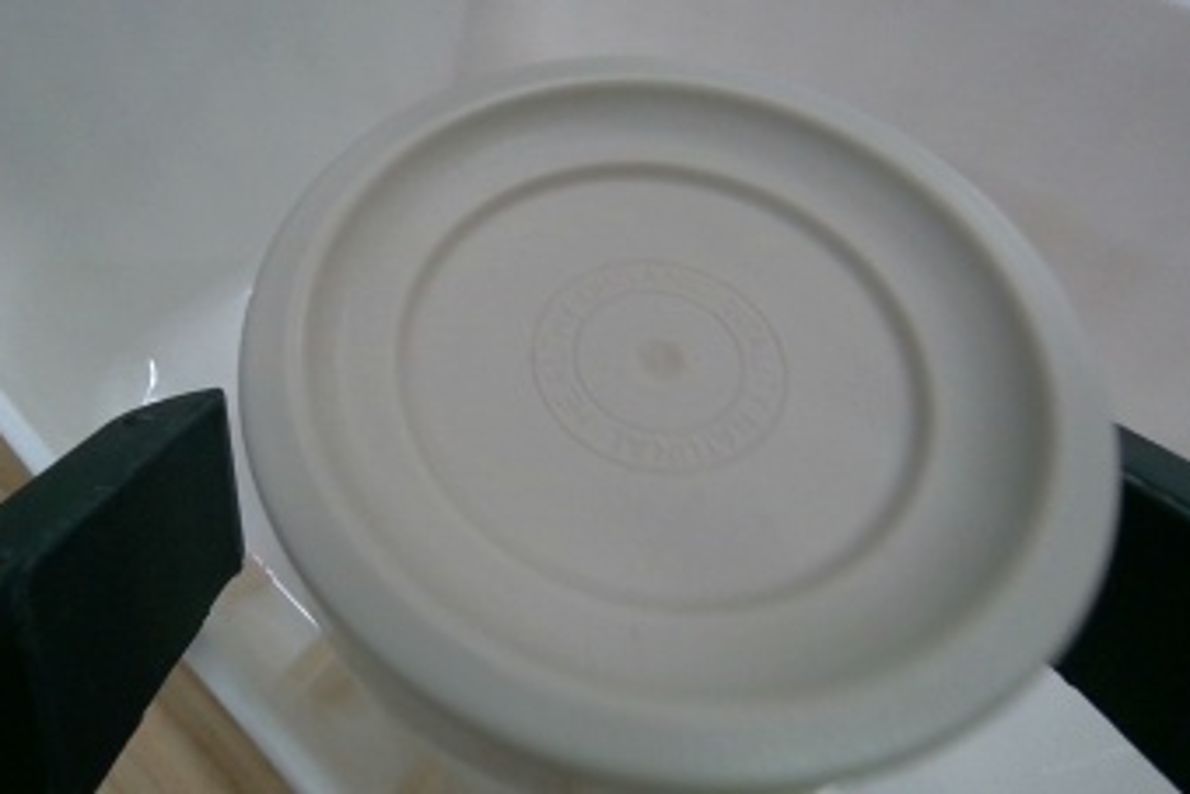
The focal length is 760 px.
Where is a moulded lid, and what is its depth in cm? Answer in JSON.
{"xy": [680, 442], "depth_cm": 7.2}
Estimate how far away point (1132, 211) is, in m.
0.119
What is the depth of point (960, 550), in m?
0.063
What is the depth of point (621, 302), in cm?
8.1
